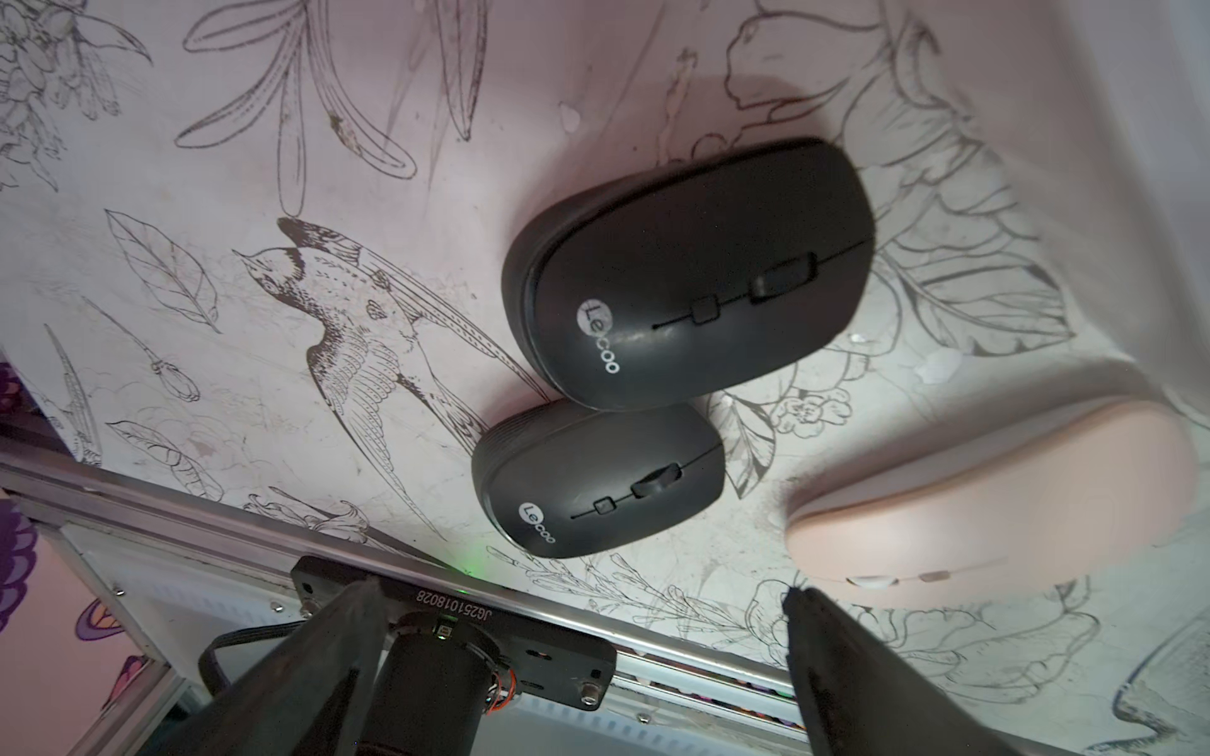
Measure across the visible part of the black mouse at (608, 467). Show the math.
Real size: about 8.8 cm
Opposite edges: (483, 506), (718, 434)
Size in pixels = sqrt((718 - 483)^2 + (506 - 434)^2) = 246 px
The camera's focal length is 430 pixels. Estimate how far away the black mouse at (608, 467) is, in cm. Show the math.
Depth = focal length * real size / size in pixels = 430 * 8.8 / 246 = 15.4 cm
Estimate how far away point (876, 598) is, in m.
0.155
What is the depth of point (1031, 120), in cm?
9.3
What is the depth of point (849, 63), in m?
0.096
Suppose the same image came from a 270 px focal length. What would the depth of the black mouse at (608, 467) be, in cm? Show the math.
Depth = focal length * real size / size in pixels = 270 * 8.8 / 246 = 9.7 cm
